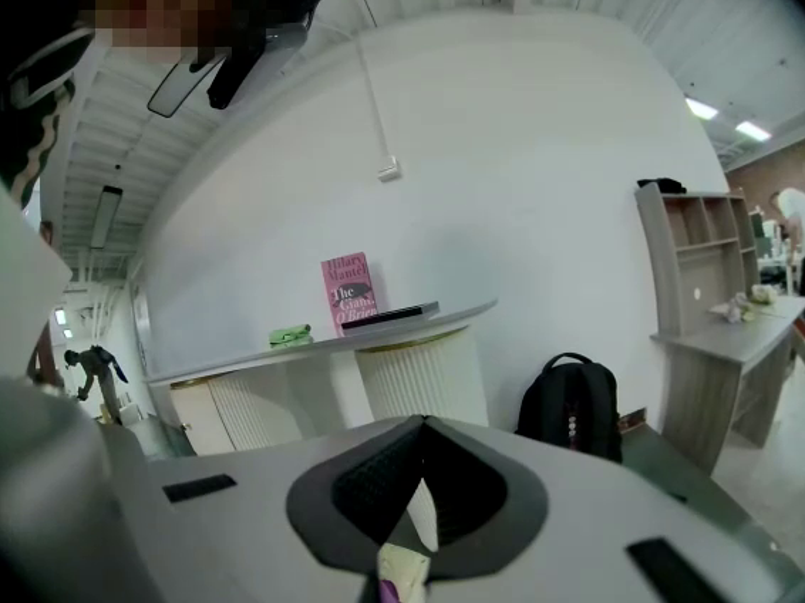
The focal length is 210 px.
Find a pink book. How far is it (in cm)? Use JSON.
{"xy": [346, 276], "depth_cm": 72.6}
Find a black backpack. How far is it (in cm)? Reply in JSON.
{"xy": [571, 403], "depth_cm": 53.2}
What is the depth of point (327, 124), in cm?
81.4
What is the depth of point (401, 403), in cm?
38.4
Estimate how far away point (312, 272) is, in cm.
88.7
